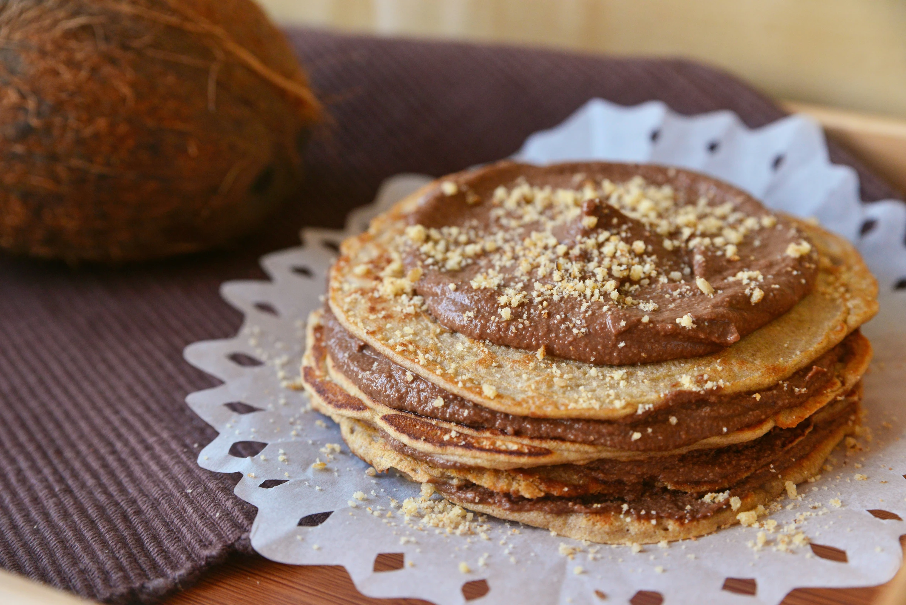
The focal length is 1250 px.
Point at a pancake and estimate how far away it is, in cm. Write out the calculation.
Position in the image: (595, 348)
Edge pixels: (310, 334), (867, 361)
Size in the image = √((867 − 310)² + (361 − 334)²) = 558 px
True size ≈ 12.9 cm
Distance from the camera = focal length × true size ÷ size in the image = 1250 × 12.9 ÷ 558 = 28.9 cm
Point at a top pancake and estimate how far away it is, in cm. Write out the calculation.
Position in the image: (568, 377)
Edge pixels: (337, 318), (862, 322)
Size in the image = √((862 − 337)² + (322 − 318)²) = 525 px
True size ≈ 12.1 cm
Distance from the camera = focal length × true size ÷ size in the image = 1250 × 12.1 ÷ 525 = 28.8 cm
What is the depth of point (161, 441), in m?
0.319
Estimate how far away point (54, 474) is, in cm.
31.1
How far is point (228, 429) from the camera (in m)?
0.314
